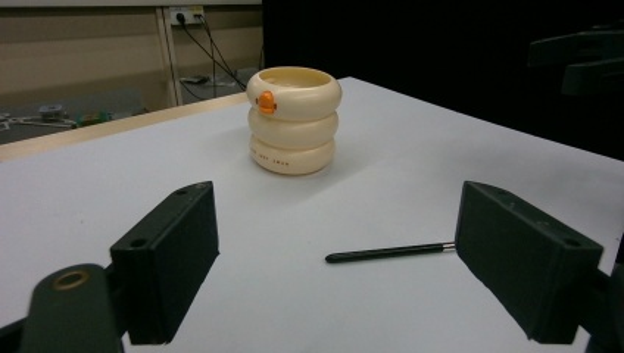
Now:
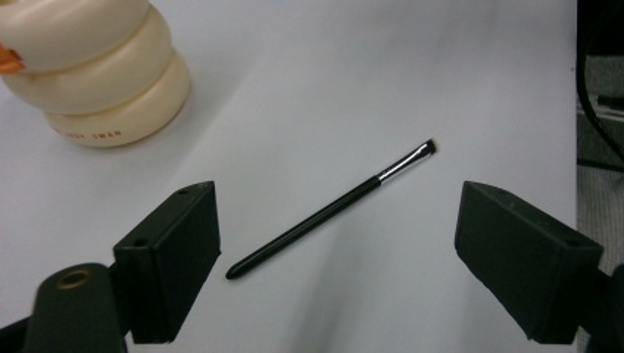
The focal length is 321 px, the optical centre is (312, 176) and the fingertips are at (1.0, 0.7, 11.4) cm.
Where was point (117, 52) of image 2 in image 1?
[310, 122]
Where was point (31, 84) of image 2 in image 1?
[267, 123]
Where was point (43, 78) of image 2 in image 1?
[273, 121]
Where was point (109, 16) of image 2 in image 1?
[319, 106]
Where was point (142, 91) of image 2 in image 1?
[310, 148]
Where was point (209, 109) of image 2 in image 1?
[339, 175]
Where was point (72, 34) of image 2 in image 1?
[301, 106]
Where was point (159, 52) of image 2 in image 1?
[327, 133]
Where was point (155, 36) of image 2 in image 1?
[330, 124]
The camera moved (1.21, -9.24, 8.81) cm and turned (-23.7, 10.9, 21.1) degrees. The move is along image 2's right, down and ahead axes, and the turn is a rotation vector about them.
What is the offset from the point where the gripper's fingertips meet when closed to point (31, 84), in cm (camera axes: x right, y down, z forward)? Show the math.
Same point in image 1: (267, 123)
Lens distortion: small
Corrected for the turn = (267, 123) rotated by (23.7, -10.9, -21.1) degrees = (141, 1)
Shift in x = 141 − 31 = 110 px
Pixels from centre = 141 − 312 = -171 px
Depth = (focal length × move right − pixels from centre × move ahead) / shift = (321 × 1.21 − (-171) × 8.81) / 110 = (388.41 − (-1506.51)) / 110 = 1894.92 / 110 = 17.2 cm
Right of the camera ≈ -15.2 cm
Down from the camera ≈ -5.0 cm
Offset = (right, down, depth) − fingertips = (-15.2, -5.0, 17.2) − (1.0, 0.7, 11.4) = (-16.2, -5.7, 5.8) cm
Would the fingertips close on that exact spot? no
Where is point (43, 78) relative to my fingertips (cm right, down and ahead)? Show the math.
Same point in image 1: (273, 121)
Lens distortion: small
Corrected for the turn = (273, 121) rotated by (23.7, -10.9, -21.1) degrees = (147, -4)
Shift in x = 147 − 43 = 104 px
Pixels from centre = 147 − 312 = -165 px
Depth = (focal length × move right − pixels from centre × move ahead) / shift = (321 × 1.21 − (-165) × 8.81) / 104 = (388.41 − (-1453.65)) / 104 = 1842.06 / 104 = 17.7 cm
Right of the camera ≈ -15.0 cm
Down from the camera ≈ -5.5 cm
Offset = (right, down, depth) − fingertips = (-15.0, -5.5, 17.7) − (1.0, 0.7, 11.4) = (-16.0, -6.2, 6.3) cm
Would the fingertips close on that exact spot? no
